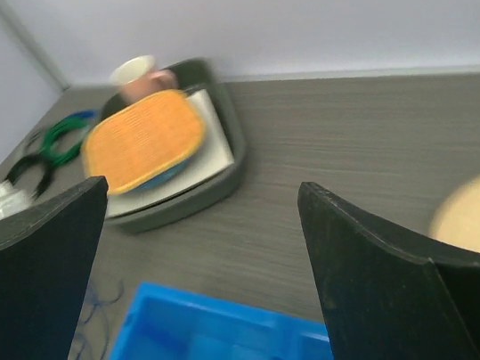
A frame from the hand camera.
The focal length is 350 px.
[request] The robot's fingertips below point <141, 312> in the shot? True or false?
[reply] False.
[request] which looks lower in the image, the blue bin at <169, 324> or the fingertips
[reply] In the image, the blue bin at <169, 324> appears lower than the fingertips.
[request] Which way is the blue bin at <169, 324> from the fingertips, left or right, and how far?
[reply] It's 3.8 cm left.
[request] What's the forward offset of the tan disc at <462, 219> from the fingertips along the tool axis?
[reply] 9.2 cm forward.
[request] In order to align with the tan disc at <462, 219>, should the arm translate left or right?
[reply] The answer is right.
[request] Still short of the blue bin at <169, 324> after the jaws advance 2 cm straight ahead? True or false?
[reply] false
